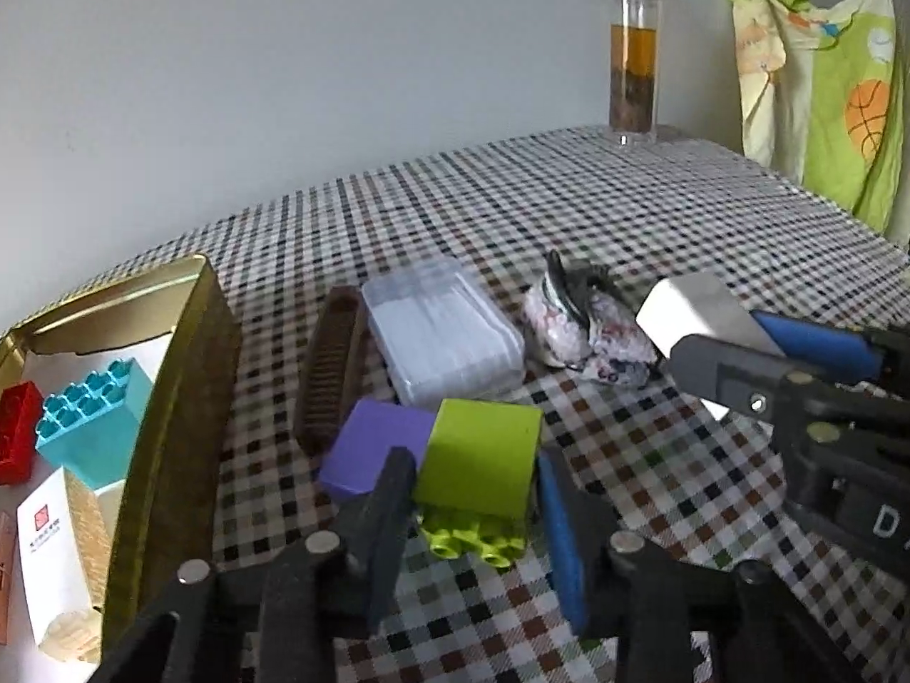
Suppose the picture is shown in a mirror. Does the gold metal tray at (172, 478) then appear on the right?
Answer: yes
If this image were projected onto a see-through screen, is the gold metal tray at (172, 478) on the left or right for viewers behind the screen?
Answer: right
